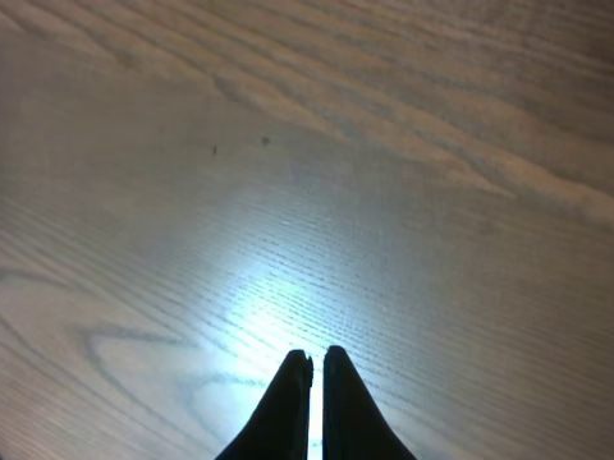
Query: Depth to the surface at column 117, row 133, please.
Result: About 31.0 centimeters.
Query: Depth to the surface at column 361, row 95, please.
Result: About 26.2 centimeters.
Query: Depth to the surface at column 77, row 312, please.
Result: About 34.2 centimeters.
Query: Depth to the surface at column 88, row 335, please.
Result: About 34.2 centimeters.
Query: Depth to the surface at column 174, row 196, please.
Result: About 30.5 centimeters.
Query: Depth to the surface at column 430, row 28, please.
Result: About 24.6 centimeters.
